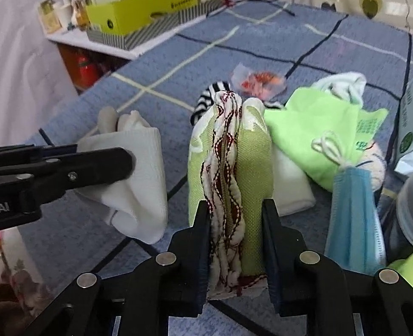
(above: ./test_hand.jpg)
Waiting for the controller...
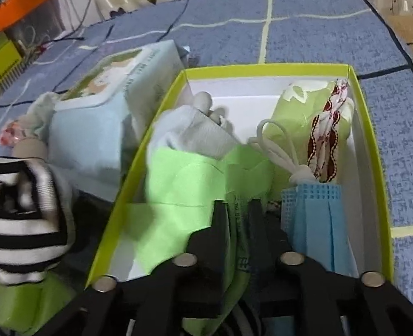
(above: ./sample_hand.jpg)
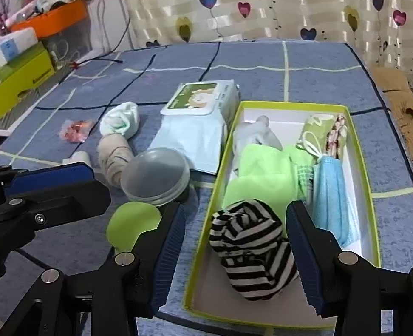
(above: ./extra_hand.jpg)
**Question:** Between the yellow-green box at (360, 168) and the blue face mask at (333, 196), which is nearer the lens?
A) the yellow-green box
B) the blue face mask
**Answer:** B)

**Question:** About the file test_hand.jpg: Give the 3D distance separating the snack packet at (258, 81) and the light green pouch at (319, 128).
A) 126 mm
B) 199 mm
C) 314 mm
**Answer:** A)

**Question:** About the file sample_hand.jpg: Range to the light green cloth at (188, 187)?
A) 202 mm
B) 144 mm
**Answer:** B)

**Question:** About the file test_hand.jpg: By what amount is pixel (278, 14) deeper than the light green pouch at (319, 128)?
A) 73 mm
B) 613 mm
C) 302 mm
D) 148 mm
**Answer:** C)

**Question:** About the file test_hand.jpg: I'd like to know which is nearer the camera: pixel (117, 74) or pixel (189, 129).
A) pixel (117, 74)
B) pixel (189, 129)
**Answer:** B)

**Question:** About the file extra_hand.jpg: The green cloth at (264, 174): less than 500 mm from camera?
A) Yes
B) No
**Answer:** A)

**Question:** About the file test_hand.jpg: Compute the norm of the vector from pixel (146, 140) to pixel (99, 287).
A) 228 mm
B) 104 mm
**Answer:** B)

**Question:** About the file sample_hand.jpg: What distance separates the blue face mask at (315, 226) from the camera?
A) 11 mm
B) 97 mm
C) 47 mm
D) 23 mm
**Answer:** B)

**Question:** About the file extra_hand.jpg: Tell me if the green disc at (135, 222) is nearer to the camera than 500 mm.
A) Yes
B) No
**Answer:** A)

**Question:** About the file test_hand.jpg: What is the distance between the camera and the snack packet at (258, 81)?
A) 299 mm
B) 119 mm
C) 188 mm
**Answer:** A)

